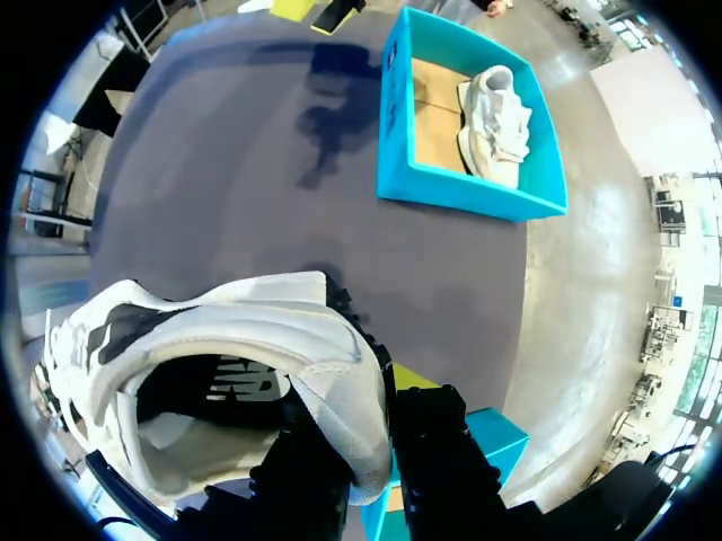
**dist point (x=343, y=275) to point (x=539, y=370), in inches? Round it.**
Roughly 79 inches

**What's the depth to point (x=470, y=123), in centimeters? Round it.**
Roughly 34 centimeters

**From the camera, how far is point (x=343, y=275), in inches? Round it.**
Roughly 14 inches

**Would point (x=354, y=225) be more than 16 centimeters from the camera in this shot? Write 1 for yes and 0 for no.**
1

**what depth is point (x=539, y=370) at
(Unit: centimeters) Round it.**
Roughly 154 centimeters

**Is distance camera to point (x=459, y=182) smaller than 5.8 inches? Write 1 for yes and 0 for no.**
0

